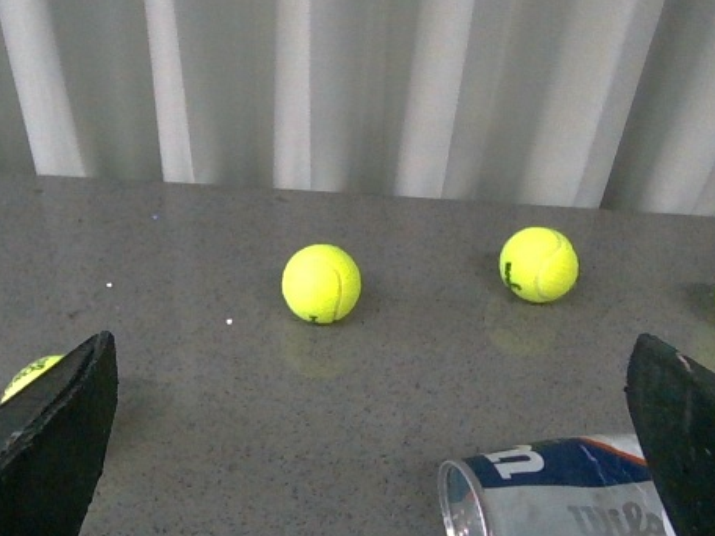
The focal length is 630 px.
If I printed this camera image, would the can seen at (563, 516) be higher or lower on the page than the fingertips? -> lower
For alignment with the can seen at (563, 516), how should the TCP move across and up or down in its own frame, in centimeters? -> right 12 cm, down 21 cm
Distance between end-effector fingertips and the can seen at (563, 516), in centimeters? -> 26 cm
